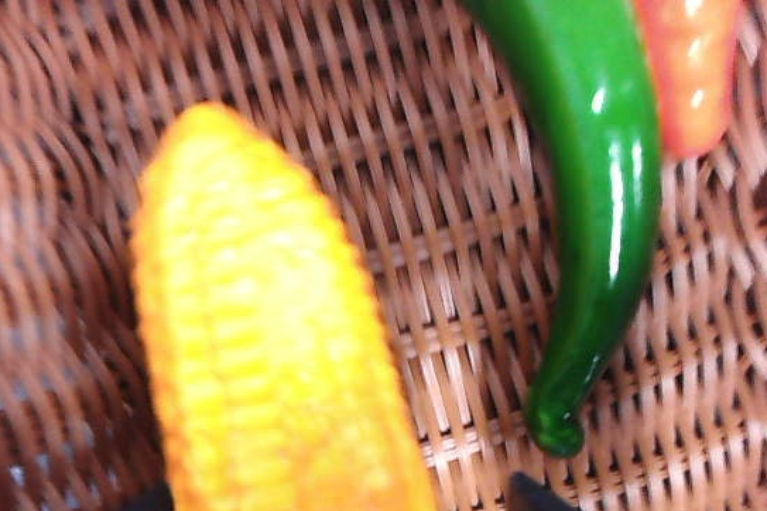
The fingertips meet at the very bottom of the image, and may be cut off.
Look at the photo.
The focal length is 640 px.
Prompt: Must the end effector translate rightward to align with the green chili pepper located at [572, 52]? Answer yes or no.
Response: Yes

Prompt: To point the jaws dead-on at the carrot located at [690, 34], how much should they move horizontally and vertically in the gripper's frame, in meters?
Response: Aligning the claw with the carrot located at [690, 34] in gripper coordinates takes 0.064 m right and 0.082 m up.

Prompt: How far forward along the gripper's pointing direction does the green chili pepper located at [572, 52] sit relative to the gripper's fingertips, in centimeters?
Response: The fingertips would draw level with the green chili pepper located at [572, 52] after a forward move of 2.3 cm.

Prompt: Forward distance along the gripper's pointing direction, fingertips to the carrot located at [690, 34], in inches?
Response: Measured along the approach axis, the fingertips are short of the carrot located at [690, 34] by 1.1 in.

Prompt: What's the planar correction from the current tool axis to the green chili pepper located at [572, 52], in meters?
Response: To line the gripper up with the green chili pepper located at [572, 52] in its own frame, it should move 0.040 m right and 0.079 m up.

